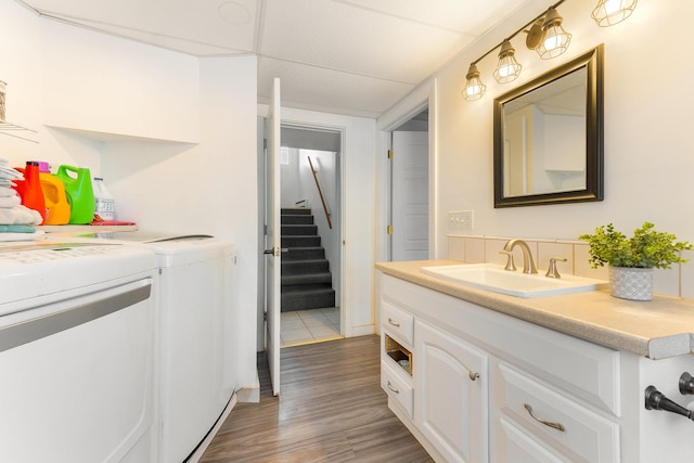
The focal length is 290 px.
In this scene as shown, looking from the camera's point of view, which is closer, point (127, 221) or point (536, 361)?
point (536, 361)

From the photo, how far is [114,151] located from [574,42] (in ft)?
7.93

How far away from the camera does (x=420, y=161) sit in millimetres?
2812

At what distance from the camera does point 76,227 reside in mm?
1400

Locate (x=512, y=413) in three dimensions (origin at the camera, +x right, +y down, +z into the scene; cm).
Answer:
(50, 55, 87)

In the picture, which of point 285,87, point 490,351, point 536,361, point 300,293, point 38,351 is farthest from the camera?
point 300,293

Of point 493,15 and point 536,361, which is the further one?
point 493,15

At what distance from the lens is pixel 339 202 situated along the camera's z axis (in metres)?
3.17

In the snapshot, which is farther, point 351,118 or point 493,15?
point 351,118

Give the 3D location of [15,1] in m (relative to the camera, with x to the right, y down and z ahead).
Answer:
(-1.51, -1.05, 1.30)

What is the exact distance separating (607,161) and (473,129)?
0.72m

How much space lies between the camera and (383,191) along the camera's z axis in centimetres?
278

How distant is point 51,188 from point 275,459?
5.43 feet

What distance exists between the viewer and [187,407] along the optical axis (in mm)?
1177

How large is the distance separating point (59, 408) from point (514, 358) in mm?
1174

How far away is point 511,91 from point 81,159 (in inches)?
91.6

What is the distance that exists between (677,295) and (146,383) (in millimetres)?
1743

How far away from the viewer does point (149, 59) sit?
5.39 feet

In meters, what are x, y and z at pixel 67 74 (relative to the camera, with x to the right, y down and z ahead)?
(-1.44, -0.81, 1.48)

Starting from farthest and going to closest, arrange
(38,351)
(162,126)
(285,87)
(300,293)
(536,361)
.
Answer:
(300,293)
(285,87)
(162,126)
(536,361)
(38,351)

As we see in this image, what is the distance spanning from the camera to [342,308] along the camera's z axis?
281cm

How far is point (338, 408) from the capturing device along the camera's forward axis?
5.54 ft

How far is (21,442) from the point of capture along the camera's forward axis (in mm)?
578
